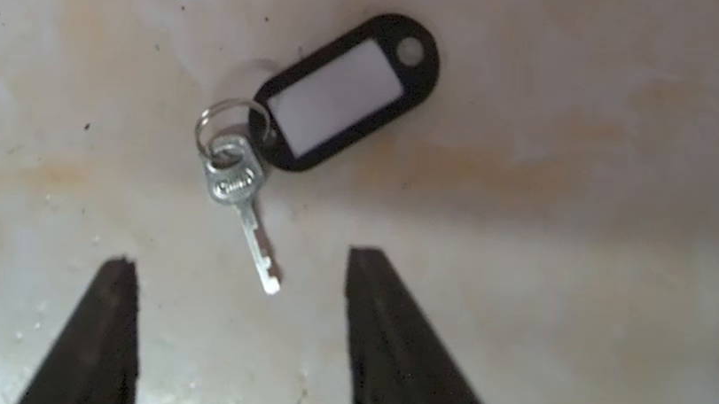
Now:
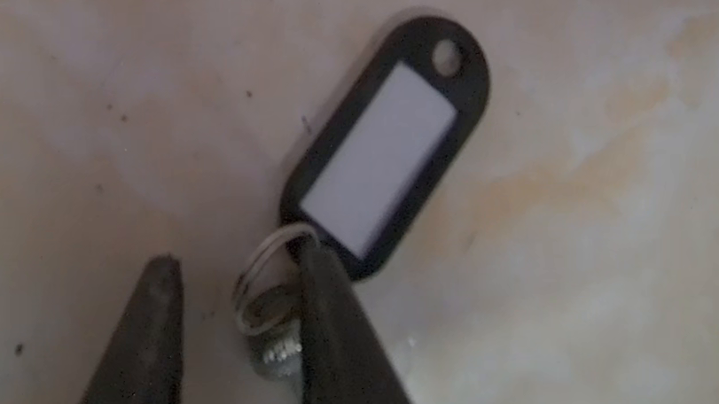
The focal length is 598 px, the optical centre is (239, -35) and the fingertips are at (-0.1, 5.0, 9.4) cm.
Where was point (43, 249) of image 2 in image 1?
[116, 72]
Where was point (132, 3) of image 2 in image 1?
out of view
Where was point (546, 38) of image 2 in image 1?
[511, 54]
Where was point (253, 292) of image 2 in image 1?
[214, 128]
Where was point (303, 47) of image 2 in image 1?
out of view
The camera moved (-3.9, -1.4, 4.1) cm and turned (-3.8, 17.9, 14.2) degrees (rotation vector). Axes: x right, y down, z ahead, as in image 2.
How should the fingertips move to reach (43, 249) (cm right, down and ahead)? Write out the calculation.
Same point in image 1: (116, 72)
Lens distortion: small
With the camera's turn undone = (116, 72) rotated by (3.8, -17.9, -14.2) degrees = (-64, 96)
Shift in y = 96 − 249 = -153 px
Pixels from centre = 96 − (-35) = 131 px
Depth = (focal length × move down − pixels from centre × move ahead) / shift = (598 × (-1.4) − 131 × 4.1) / (-153) = (-837.2 − 537.1) / (-153) = -1374.3 / (-153) = 9.0 cm
Right of the camera ≈ -2.9 cm
Down from the camera ≈ 4.0 cm
Offset = (right, down, depth) − fingertips = (-2.9, 4.0, 9.0) − (-0.1, 5.0, 9.4) = (-2.8, -1.0, -0.4) cm
Between the fingers? maybe
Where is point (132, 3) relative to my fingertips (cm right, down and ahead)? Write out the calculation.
Same point in image 1: out of view, so can't triangulate
Depth ≈ 9.9 cm
Right of the camera = (x − centre x) × depth / focal length = (132 − 239) × 9.9 / 598 = -1.8 cm
Down from the camera = (y − centre y) × depth / focal length = (3 − (-35)) × 9.9 / 598 = 0.6 cm
Offset = (right, down, depth) − fingertips = (-1.8, 0.6, 9.9) − (-0.1, 5.0, 9.4) = (-1.7, -4.4, 0.5) cm
Between the fingers? no
